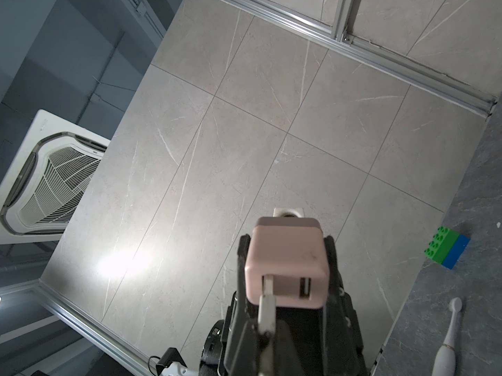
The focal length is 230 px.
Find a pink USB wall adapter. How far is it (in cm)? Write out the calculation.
Position in the image: (286, 267)
Opposite edges: (245, 262), (327, 263)
Size in pixels = sqrt((327 - 245)^2 + (263 - 262)^2) = 82 px
True size: about 3.8 cm
Distance = focal length * true size / size in pixels = 230 * 3.8 / 82 = 10.7 cm
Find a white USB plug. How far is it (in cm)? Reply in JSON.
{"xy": [266, 307], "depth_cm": 8.9}
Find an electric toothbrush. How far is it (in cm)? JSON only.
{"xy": [447, 350], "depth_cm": 35.2}
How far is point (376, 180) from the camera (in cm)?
63.8
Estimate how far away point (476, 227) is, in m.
0.430
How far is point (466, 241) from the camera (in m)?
0.432
